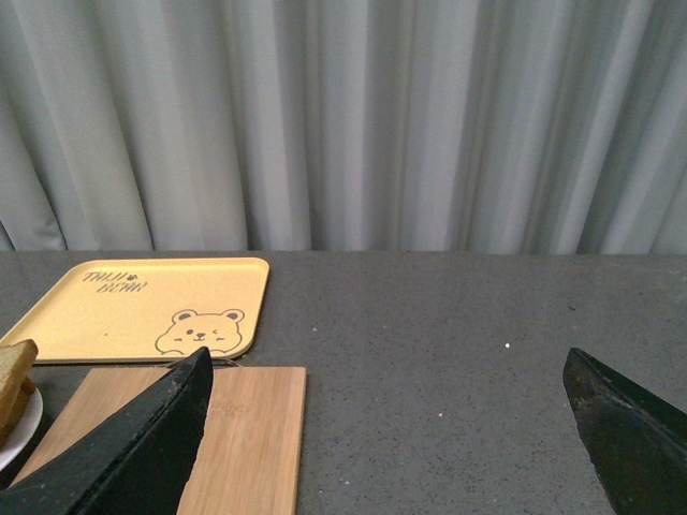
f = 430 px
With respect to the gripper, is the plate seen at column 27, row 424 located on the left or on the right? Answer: Left.
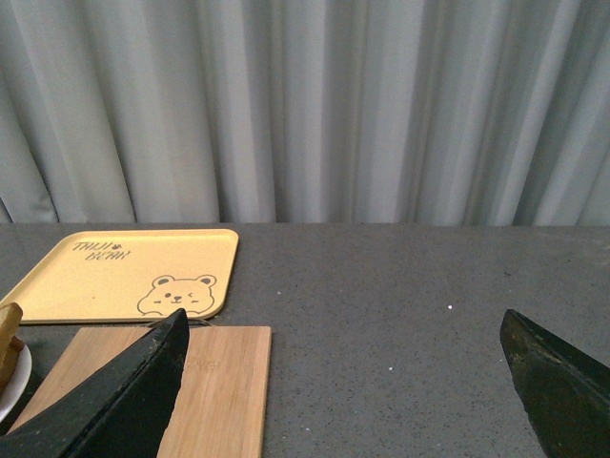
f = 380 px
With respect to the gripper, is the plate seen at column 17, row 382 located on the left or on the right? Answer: Left.
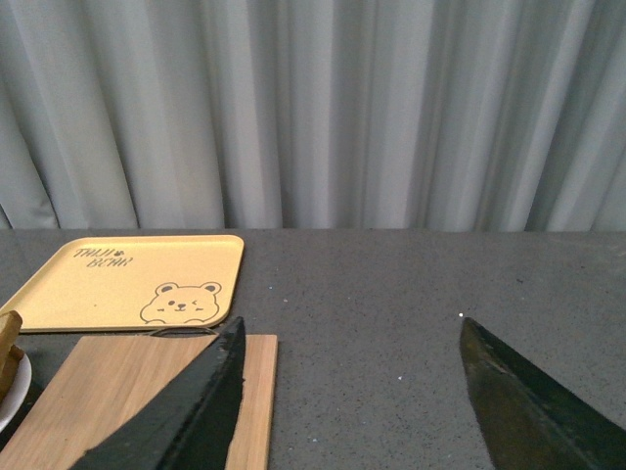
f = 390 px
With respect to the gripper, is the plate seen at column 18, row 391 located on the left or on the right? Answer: Left.
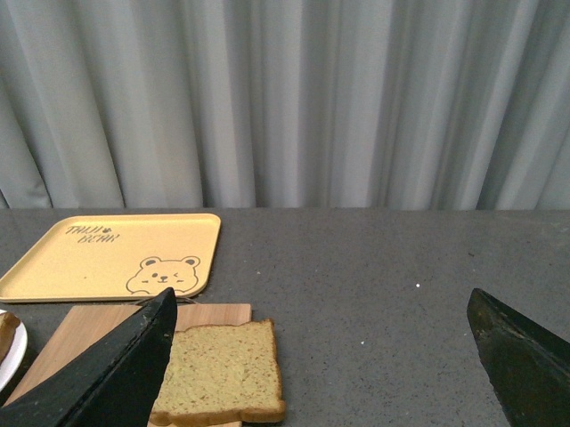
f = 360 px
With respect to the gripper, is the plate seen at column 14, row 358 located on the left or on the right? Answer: Left.
